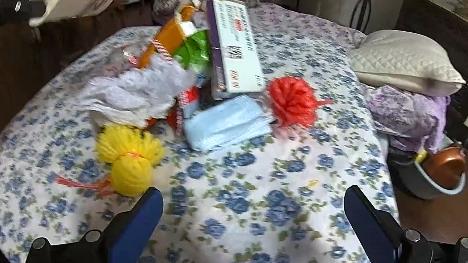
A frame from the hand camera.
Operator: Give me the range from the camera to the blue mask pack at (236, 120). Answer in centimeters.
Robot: approximately 17.3 cm
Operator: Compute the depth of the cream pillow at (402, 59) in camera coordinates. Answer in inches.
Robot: approximately 18.1 in
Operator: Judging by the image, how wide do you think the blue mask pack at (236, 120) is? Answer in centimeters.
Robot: approximately 3.6 cm
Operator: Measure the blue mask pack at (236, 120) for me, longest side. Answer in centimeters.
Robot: approximately 6.5 cm
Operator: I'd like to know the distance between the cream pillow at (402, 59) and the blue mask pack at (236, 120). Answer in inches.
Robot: approximately 20.1 in
